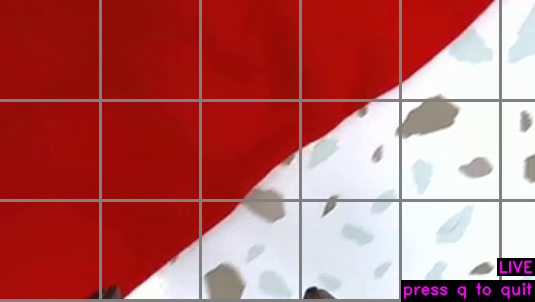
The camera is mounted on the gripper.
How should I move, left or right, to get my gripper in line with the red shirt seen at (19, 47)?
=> left
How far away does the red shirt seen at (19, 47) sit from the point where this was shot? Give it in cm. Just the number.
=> 19.0
